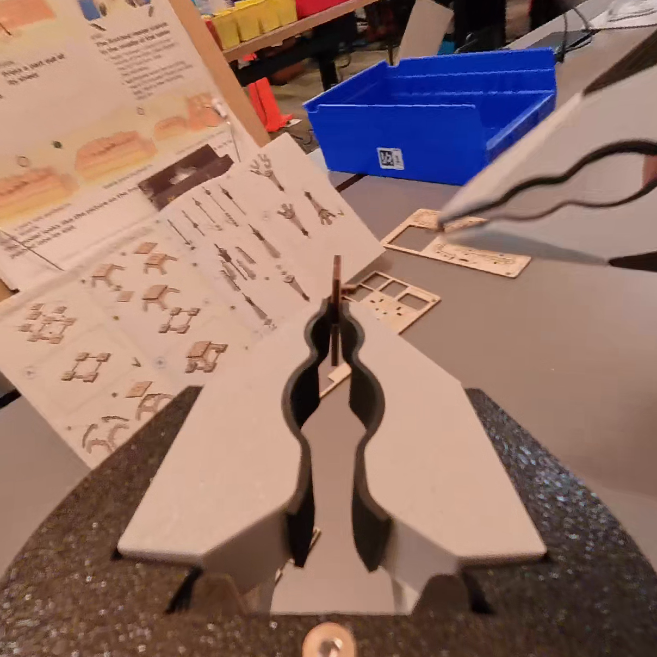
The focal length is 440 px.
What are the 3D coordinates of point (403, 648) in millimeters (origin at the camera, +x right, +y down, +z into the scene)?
(9, 37, 48)

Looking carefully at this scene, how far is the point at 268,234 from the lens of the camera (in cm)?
44.8

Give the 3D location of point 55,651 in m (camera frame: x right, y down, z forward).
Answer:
(-0.033, 0.039, 0.052)

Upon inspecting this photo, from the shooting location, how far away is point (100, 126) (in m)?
0.432

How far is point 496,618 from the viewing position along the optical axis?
0.179 ft

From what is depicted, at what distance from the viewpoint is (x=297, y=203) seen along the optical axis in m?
0.463

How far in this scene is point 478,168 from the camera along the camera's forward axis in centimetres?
55.4

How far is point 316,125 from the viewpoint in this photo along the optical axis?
2.230 ft

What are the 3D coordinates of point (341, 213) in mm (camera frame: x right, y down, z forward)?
(14, -121, 472)

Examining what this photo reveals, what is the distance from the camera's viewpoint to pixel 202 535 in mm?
65

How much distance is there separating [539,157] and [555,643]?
6.32 inches

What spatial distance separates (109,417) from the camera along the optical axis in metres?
0.363

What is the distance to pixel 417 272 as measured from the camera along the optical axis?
1.532 feet
